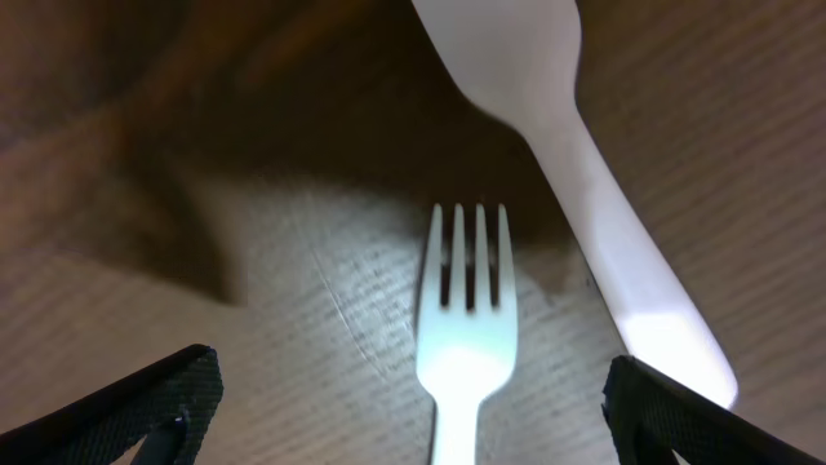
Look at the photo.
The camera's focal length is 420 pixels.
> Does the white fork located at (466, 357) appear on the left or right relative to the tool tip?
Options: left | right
right
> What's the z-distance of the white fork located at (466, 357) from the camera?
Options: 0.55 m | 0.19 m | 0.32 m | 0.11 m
0.11 m
